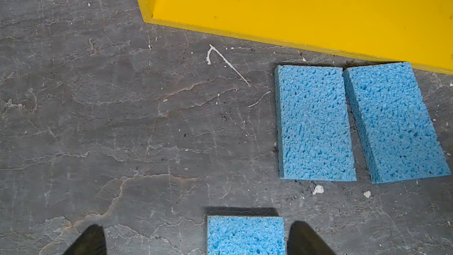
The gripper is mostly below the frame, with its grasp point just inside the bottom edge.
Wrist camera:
lateral correction for the light-blue sponge @ (312, 118)	right
the light-blue sponge @ (312, 118) range from camera (centimetres)	30
